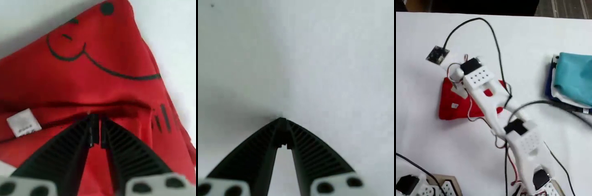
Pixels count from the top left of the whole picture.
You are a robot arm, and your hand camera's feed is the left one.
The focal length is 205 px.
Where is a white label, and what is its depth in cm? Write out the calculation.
Location: (24, 123)
Edge pixels: (12, 130), (35, 118)
Apparent size = sqrt((35 - 12)^2 + (130 - 118)^2) = 26 px
Physical size: about 1.8 cm
Depth = focal length * physical size / apparent size = 205 * 1.8 / 26 = 14.2 cm
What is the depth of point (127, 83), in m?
0.144
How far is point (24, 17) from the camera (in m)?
0.159
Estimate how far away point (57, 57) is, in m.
0.143
